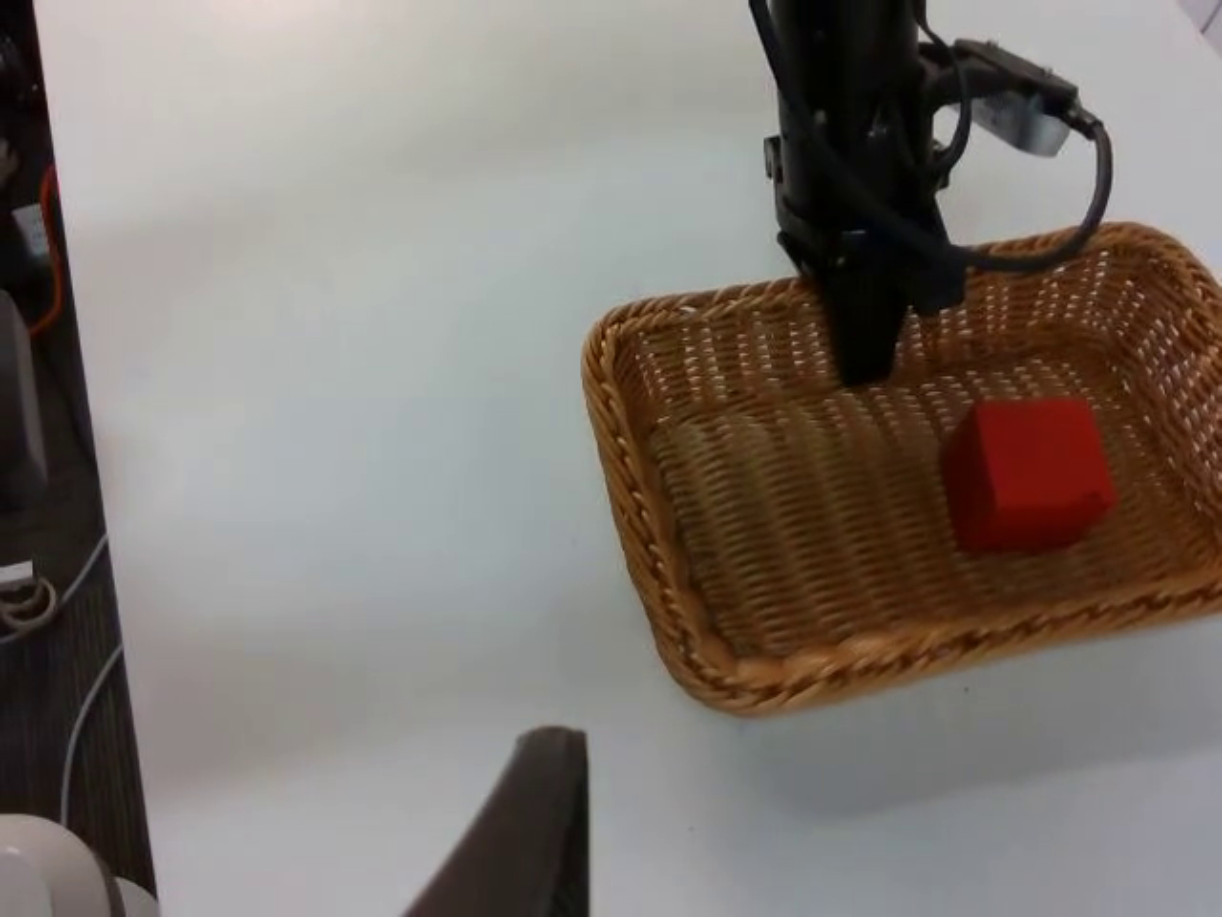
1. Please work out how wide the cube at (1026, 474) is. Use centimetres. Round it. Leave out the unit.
7
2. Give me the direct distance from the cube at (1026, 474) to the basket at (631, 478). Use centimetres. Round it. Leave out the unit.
16
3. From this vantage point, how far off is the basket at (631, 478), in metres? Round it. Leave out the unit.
0.47
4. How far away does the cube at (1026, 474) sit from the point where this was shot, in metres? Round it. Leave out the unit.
0.48
